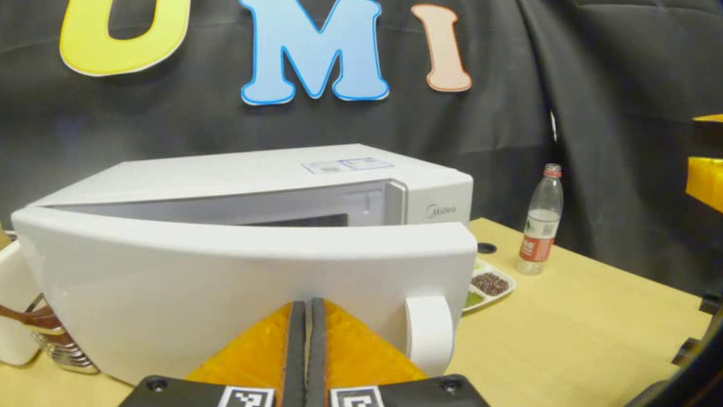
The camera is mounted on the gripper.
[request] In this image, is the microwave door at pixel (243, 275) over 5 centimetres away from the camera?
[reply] Yes.
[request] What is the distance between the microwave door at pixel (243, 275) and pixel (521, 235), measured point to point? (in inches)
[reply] Looks like 29.8 inches.
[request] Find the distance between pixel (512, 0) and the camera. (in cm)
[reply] I'd estimate 84.1 centimetres.
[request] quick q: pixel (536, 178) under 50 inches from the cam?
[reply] Yes.
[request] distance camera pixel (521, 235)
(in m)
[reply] 0.720 metres, roughly.
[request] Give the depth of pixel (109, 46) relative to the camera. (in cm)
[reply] 37.4 centimetres from the camera.
